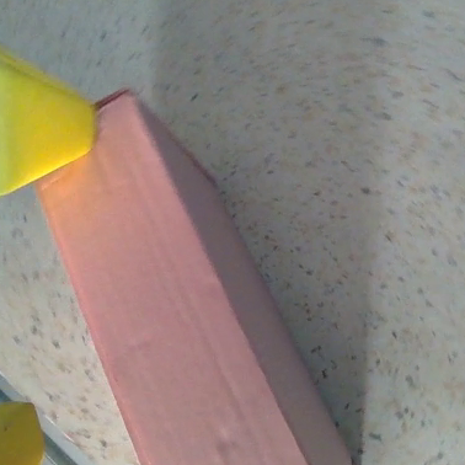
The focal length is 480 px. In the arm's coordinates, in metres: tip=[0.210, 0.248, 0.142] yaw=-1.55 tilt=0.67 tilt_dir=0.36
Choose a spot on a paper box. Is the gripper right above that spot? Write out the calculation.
Paper box: at (245, 458)
Where the gripper would land: (294, 400)
Offset right in the image ≈ -0.011 m
Offset up in the image ≈ -0.014 m
Image right, in the arm's axes = (cos(yaw), sin(yaw)) = (cos(-1.55), sin(-1.55)) = (0.021, -1.000)
Image up, in the arm's axes = (-sin(yaw), cos(yaw)) = (1.000, 0.021)
Move = offset right * image right + offset up * image up = -0.011 * (0.021, -1.000) + (-0.014) * (1.000, 0.021) = (-0.014, 0.011) m
Target = tip + move = (0.210, 0.248) + (-0.014, 0.011) = (0.196, 0.259) m
Length of the move = sqrt((-0.014)^2 + 0.011^2) = 0.018 m
Lined up (within 0.02 m)? 0.018 < 0.02, so yes
